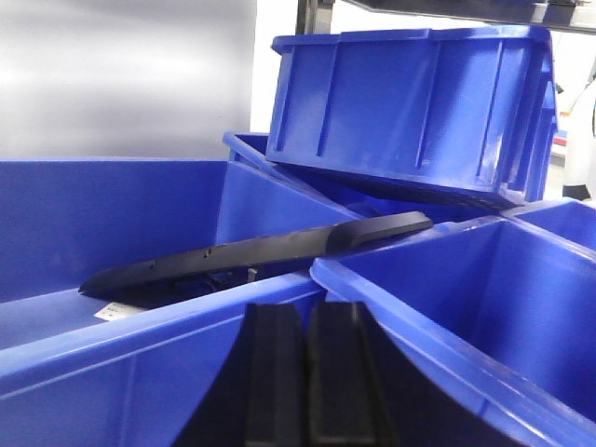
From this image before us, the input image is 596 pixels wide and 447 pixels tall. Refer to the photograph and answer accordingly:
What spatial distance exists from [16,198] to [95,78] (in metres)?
0.332

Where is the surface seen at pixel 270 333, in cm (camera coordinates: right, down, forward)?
(-0.6, 2.8, 10.2)

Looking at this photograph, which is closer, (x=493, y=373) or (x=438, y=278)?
(x=493, y=373)

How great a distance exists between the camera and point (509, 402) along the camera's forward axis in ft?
0.794

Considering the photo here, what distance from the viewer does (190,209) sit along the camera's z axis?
659 millimetres

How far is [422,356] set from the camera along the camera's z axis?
28.6cm

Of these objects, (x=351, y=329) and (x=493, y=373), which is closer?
(x=351, y=329)

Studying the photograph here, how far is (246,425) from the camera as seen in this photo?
74mm

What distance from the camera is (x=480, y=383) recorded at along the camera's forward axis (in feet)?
0.835

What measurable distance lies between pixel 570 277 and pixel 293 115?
1.289ft

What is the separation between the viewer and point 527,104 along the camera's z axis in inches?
19.19

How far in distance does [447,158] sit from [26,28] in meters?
0.614

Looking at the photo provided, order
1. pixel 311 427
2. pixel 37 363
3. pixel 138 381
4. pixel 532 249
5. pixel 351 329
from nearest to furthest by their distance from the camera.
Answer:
pixel 311 427
pixel 351 329
pixel 37 363
pixel 138 381
pixel 532 249

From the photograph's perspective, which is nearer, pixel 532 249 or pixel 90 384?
pixel 90 384

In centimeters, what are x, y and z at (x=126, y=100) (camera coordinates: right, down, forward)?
(-29.5, -18.7, 80.1)

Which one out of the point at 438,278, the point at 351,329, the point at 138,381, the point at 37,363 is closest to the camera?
the point at 351,329

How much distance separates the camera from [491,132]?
1.582ft

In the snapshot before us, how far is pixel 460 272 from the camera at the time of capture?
502 mm

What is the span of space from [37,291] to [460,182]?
493 mm

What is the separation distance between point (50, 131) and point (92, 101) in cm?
8.1

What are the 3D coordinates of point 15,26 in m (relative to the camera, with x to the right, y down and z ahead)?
(-0.403, -0.260, 0.665)

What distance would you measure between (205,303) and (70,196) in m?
0.318

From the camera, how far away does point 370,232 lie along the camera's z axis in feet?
1.251
